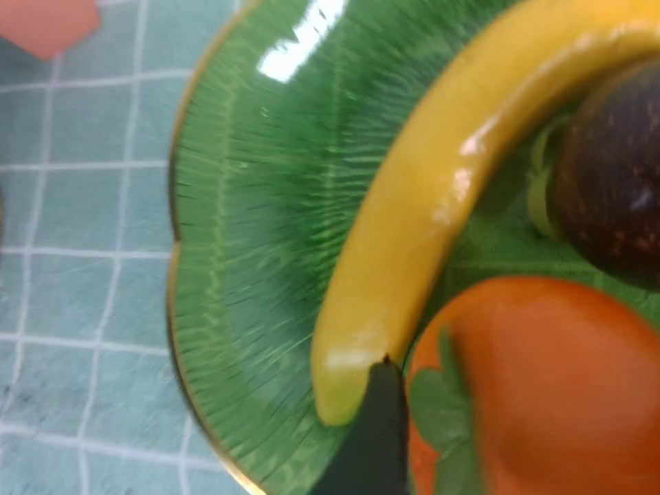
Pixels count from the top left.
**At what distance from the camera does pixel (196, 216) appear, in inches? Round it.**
9 inches

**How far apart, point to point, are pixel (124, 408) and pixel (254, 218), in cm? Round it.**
10 centimetres

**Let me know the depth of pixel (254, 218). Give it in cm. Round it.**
24 centimetres

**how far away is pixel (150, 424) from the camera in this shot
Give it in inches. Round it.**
10 inches

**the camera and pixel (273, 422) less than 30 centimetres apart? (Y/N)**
Y

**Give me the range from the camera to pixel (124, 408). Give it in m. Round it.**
0.27 metres

